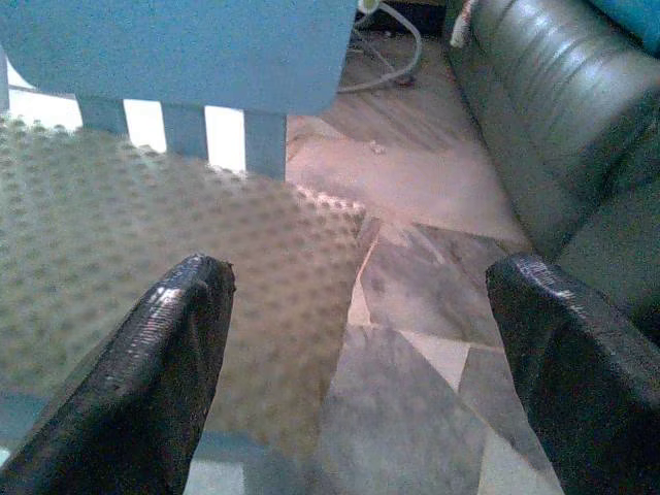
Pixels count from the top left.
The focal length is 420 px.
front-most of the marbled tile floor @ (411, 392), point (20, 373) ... point (20, 373)
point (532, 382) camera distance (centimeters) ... 8
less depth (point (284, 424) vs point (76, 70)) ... point (284, 424)
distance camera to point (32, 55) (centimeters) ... 41
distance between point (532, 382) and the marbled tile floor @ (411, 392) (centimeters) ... 69
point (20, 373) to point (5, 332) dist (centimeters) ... 3
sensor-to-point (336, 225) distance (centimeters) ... 43
